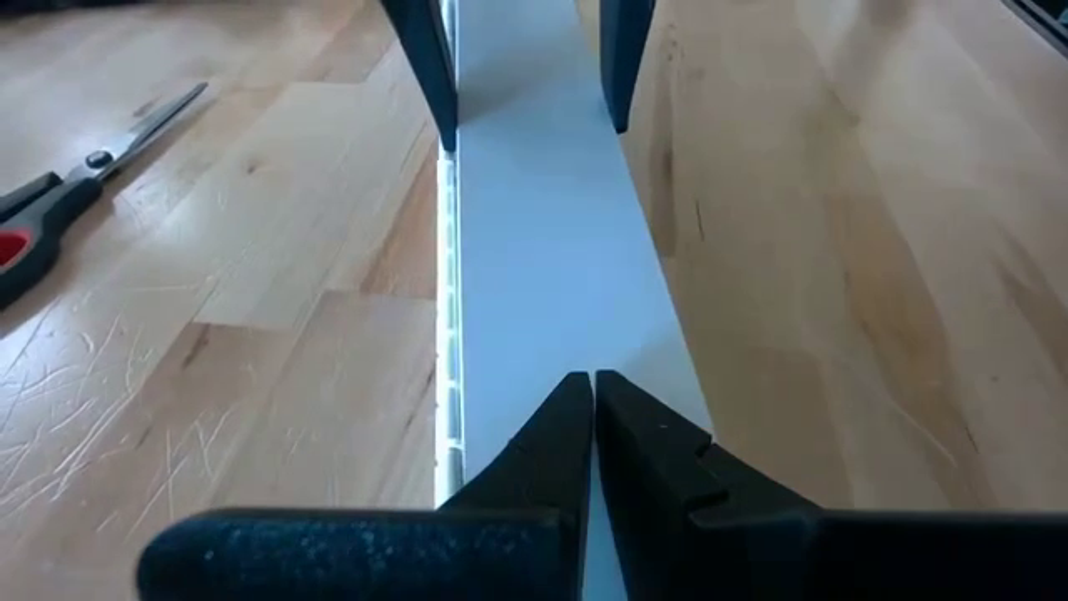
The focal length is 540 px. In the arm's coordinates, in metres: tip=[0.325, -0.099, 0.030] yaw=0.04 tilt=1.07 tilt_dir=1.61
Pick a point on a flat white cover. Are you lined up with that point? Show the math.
Flat white cover: at (534, 217)
Spot straight below the gripper: (578, 495)
Error right in the image ≈ -0.011 m
Error up in the image ≈ 0.048 m
Image right, in the arm's axes = (cos(yaw), sin(yaw)) = (cos(0.04), sin(0.04)) = (0.999, 0.040)
Image up, in the arm's axes = (-sin(yaw), cos(yaw)) = (-0.040, 0.999)
Move = error right × image right + error up × image up = -0.011 × (0.999, 0.040) + 0.048 × (-0.040, 0.999) = (-0.013, 0.048) m
Target = tip + move = (0.325, -0.099) + (-0.013, 0.048) = (0.312, -0.051) m
Length of the move = √((-0.013)² + 0.048²) = 0.050 m
Lined up (within 0.02 m)? 0.050 ≥ 0.02, so no
